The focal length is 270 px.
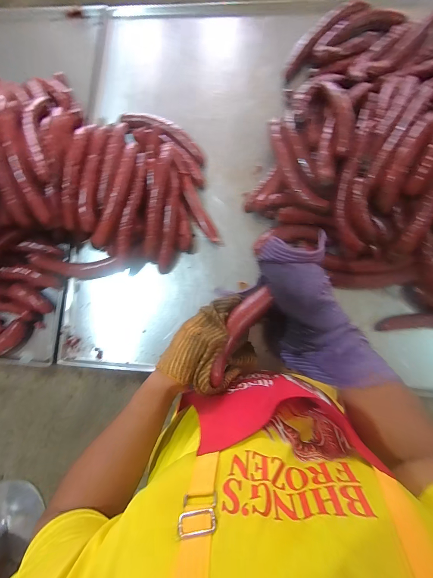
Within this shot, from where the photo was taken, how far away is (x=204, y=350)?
407 millimetres

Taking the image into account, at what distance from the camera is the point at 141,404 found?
42.2 centimetres

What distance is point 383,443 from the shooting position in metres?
0.403

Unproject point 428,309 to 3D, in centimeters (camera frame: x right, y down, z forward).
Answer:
(50.8, 5.2, 65.6)

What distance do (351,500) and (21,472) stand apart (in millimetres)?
1762

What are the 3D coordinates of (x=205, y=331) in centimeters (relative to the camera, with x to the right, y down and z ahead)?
(-1.9, 7.0, 43.5)

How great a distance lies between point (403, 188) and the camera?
0.565m

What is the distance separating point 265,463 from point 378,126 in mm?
703

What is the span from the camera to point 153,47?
87.6 cm

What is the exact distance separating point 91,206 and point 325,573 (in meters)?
0.705

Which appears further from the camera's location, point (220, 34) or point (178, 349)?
point (220, 34)

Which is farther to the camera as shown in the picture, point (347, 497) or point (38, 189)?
point (38, 189)

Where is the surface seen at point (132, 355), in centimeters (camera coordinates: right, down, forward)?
(-22.4, 17.8, 70.8)

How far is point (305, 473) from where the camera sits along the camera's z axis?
28.4 centimetres

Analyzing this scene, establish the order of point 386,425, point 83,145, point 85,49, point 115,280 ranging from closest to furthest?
point 386,425 < point 83,145 < point 115,280 < point 85,49

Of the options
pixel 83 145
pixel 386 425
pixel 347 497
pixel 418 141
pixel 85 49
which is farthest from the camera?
pixel 85 49

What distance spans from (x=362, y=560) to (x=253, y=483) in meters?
0.097

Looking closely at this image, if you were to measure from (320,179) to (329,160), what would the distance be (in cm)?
4.4

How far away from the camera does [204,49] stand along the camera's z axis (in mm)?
918

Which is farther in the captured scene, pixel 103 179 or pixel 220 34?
pixel 220 34

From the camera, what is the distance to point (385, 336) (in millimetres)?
679

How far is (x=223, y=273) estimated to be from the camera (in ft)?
2.412

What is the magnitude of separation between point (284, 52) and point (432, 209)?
2.381ft
